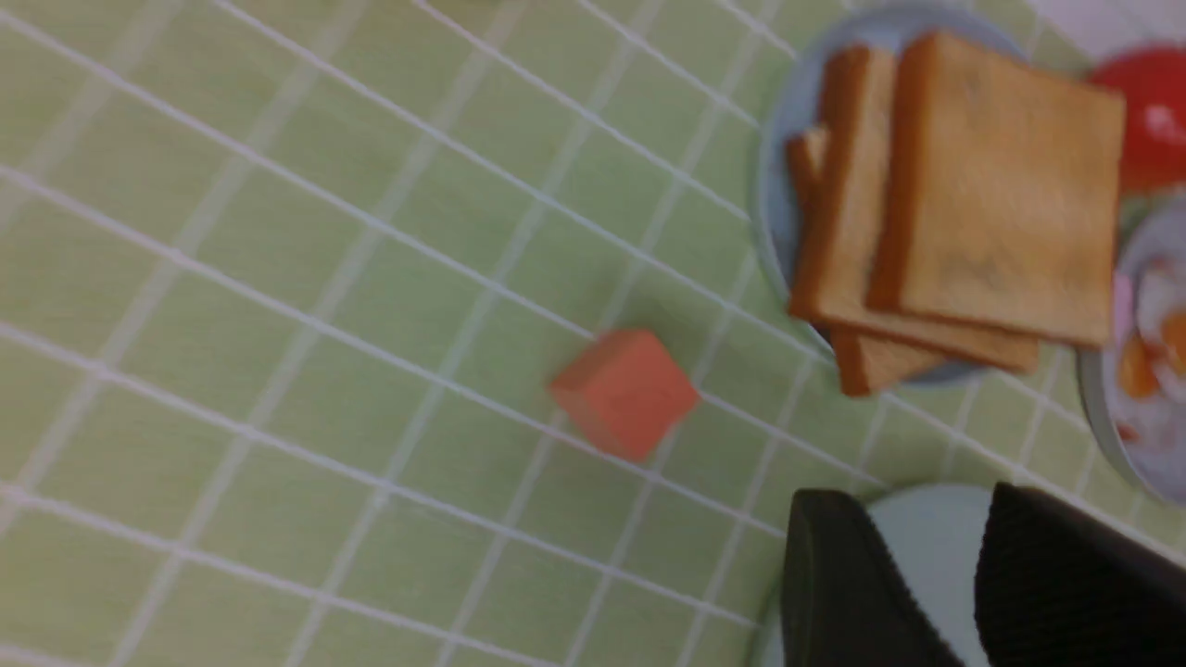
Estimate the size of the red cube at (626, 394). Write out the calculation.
True size ~ 4.5 cm
Endpoints: (586, 348), (663, 436)
Apparent size = sqrt((663 - 586)**2 + (436 - 348)**2) = 117 px
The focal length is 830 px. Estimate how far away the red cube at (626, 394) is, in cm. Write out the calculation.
Depth = focal length * true size / apparent size = 830 * 4.5 / 117 = 31.9 cm
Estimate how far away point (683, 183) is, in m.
0.351
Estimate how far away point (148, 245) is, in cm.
26.5
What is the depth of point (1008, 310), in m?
0.330
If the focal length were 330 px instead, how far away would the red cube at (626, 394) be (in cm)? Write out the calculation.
Depth = focal length * true size / apparent size = 330 * 4.5 / 117 = 12.7 cm
